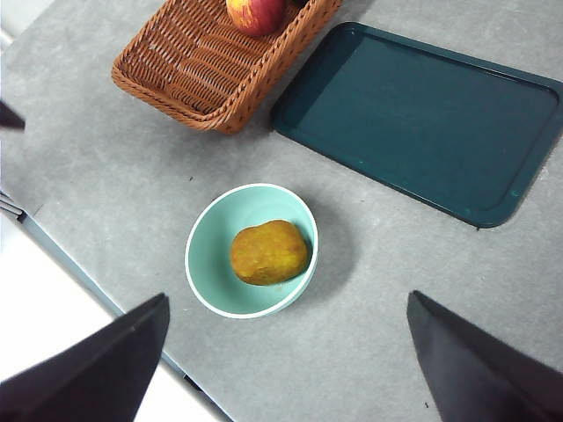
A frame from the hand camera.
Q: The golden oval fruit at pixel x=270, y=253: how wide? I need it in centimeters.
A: 6.8 centimeters.
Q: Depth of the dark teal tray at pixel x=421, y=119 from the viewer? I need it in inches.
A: 15.6 inches.
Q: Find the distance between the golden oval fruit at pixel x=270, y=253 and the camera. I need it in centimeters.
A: 34.1 centimeters.
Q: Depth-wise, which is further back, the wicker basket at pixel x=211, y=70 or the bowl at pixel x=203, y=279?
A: The wicker basket.
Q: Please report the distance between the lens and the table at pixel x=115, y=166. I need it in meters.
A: 0.493 meters.
